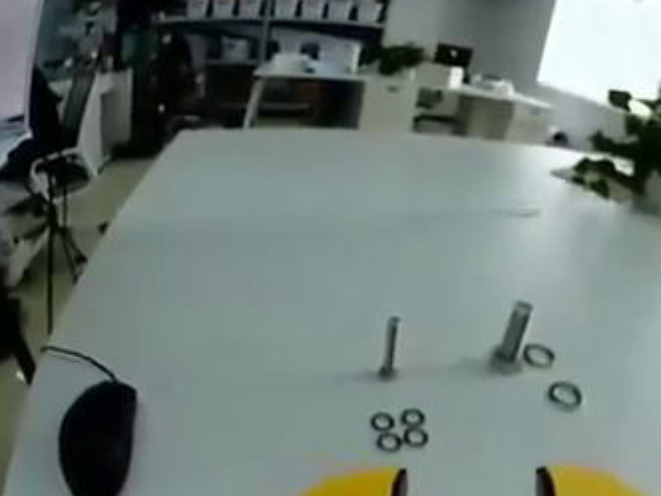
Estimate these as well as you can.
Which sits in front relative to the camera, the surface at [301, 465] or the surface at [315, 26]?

Pretty sure it's the surface at [301, 465].

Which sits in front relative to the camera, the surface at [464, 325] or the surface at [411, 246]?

Pretty sure it's the surface at [464, 325].

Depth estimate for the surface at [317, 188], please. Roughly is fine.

It's roughly 76cm from the lens.

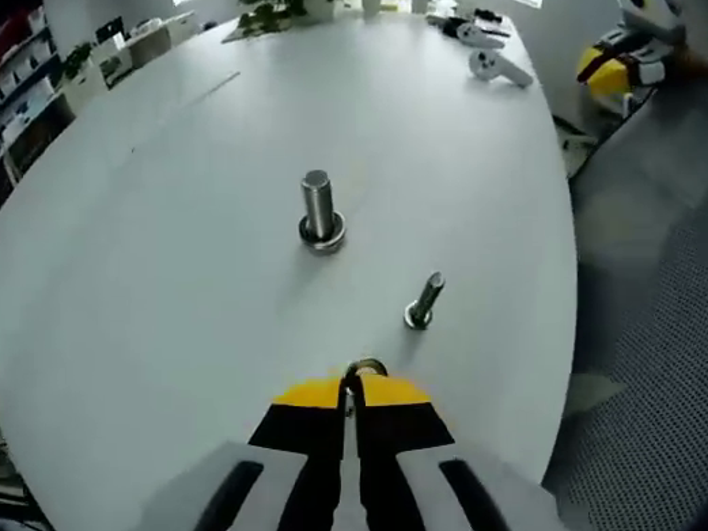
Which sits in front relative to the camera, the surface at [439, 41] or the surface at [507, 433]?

Pretty sure it's the surface at [507, 433].

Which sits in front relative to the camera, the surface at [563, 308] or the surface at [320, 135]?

Pretty sure it's the surface at [563, 308].

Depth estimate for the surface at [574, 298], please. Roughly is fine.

It's roughly 20cm from the lens.

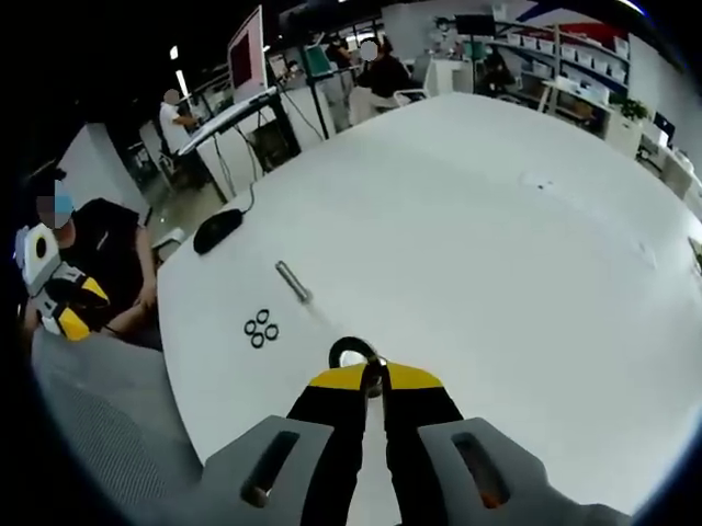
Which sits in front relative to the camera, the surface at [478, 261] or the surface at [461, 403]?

Pretty sure it's the surface at [461, 403].

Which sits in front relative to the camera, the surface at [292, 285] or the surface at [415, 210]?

Pretty sure it's the surface at [292, 285].

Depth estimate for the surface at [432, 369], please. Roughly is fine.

It's roughly 17cm from the lens.

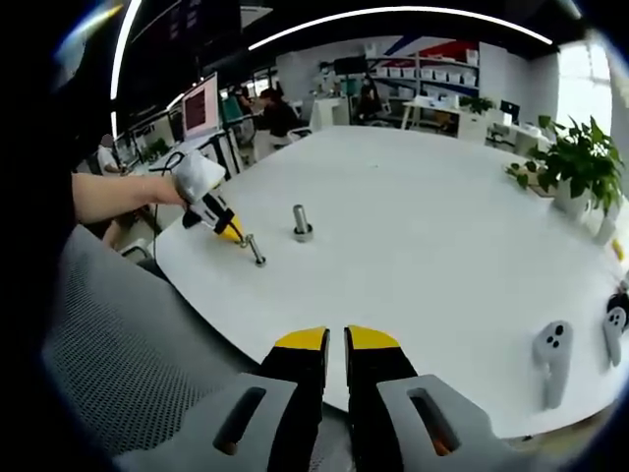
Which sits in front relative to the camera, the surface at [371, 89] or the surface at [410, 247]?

Pretty sure it's the surface at [410, 247].

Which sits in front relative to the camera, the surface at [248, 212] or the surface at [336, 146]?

Pretty sure it's the surface at [248, 212].

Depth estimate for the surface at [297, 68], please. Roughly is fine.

It's roughly 431cm from the lens.

